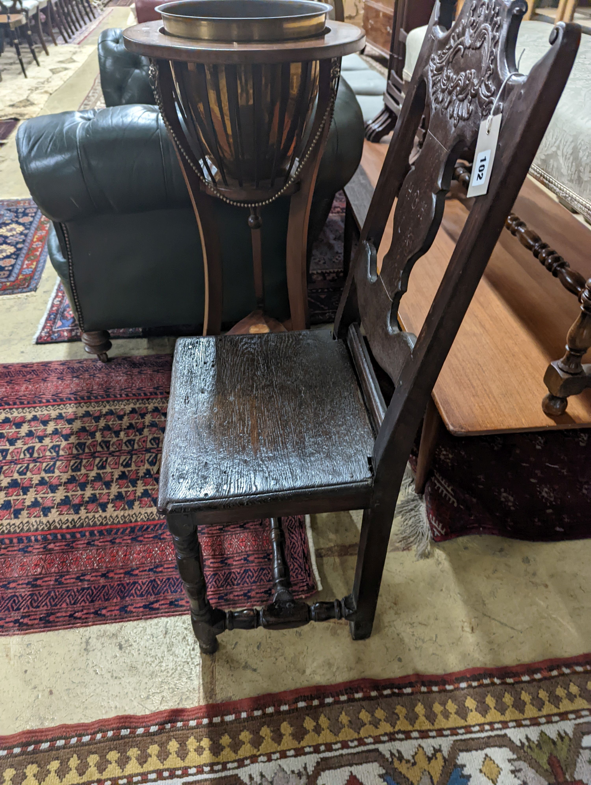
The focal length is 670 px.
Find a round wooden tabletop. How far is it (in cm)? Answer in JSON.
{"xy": [243, 52], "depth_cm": 116.5}
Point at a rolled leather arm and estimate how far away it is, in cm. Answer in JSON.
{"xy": [99, 162], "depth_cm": 158.8}
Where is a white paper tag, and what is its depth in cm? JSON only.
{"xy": [484, 156], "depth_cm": 89.9}
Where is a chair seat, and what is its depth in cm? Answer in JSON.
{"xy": [264, 429], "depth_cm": 122.7}
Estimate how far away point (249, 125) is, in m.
1.33
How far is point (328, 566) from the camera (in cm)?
154.2
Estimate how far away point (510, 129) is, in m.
0.85
